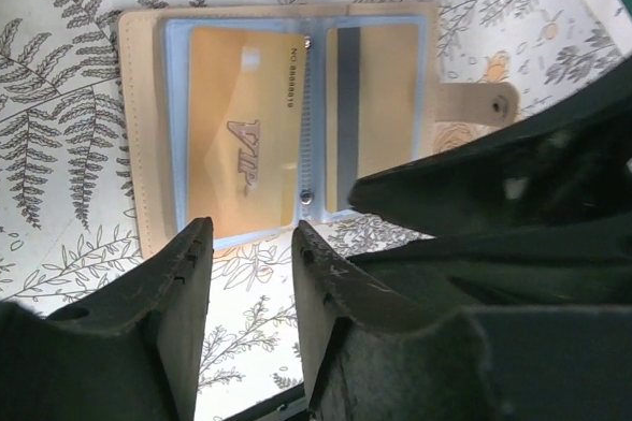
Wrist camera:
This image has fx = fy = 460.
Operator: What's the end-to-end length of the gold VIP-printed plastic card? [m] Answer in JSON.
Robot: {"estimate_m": 0.087}
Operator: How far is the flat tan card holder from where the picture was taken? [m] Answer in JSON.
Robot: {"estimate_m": 0.183}
